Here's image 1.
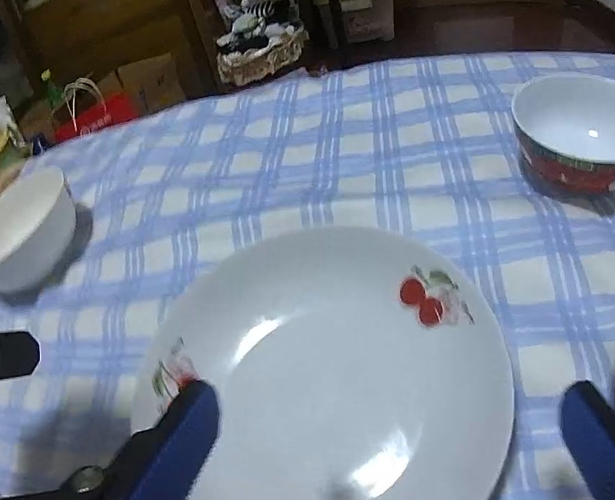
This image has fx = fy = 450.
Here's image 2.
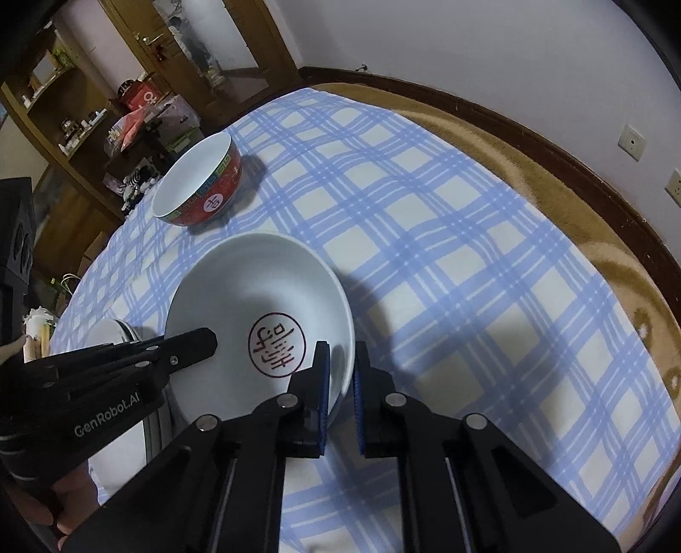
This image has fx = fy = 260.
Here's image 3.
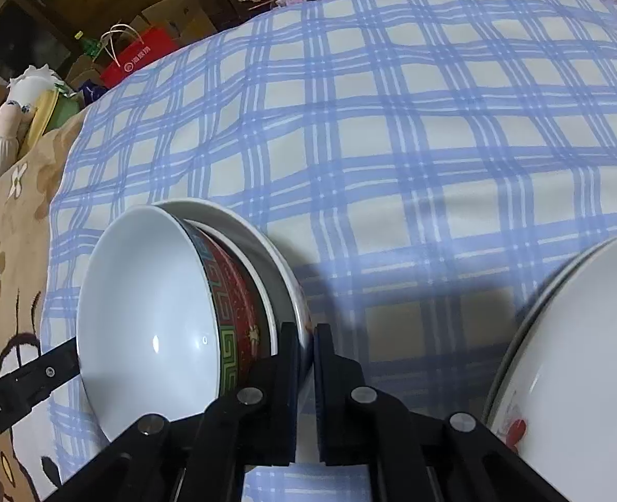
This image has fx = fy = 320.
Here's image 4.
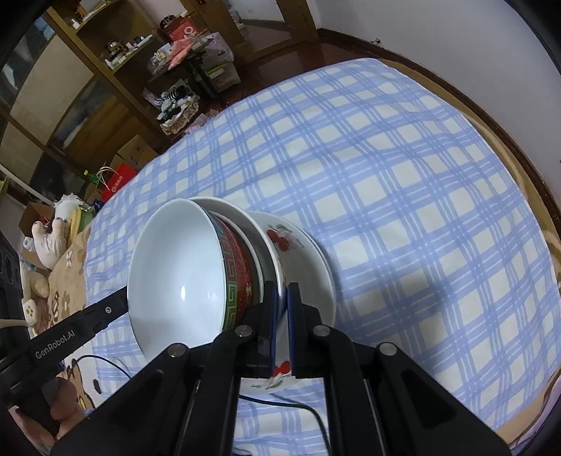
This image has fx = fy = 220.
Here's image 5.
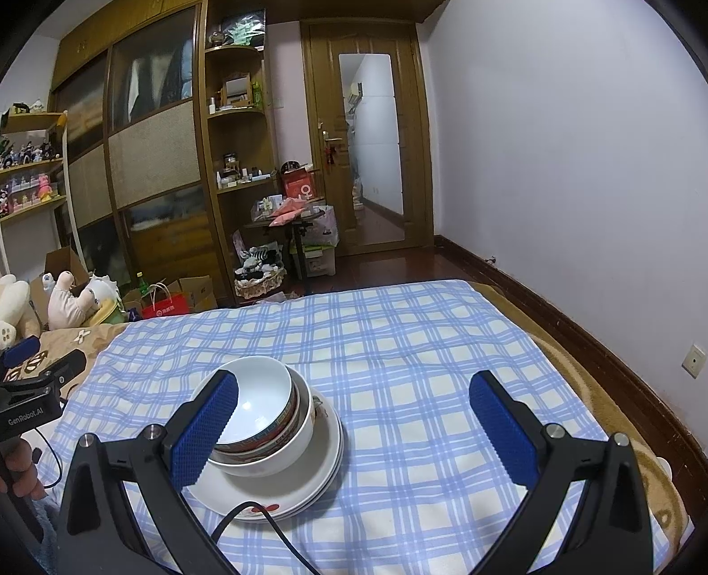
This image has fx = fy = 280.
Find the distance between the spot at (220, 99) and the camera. approx. 121.9 centimeters
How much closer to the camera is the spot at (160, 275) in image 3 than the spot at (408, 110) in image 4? 9.6 centimeters
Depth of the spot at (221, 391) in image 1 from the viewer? approx. 23.8 centimeters
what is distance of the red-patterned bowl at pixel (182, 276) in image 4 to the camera approx. 15.6 centimeters
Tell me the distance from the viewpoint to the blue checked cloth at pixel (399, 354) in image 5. approx. 39.0 centimeters
